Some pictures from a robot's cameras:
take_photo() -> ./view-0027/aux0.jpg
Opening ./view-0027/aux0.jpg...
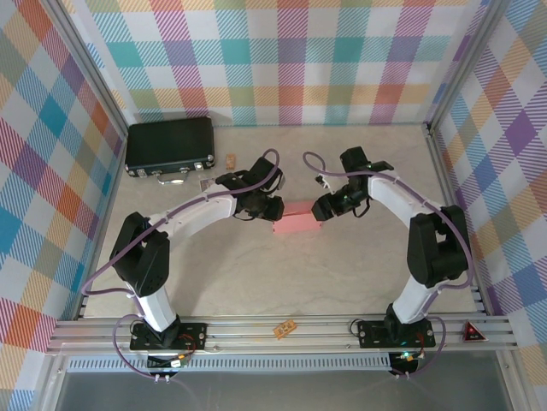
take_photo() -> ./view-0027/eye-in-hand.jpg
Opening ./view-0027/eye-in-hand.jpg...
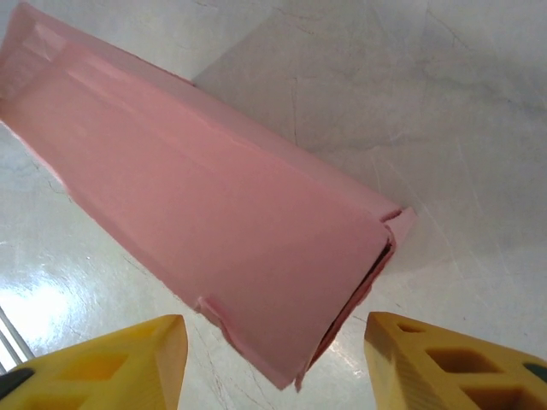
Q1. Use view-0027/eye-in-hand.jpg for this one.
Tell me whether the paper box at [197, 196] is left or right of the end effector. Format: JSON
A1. {"estimate": "left"}

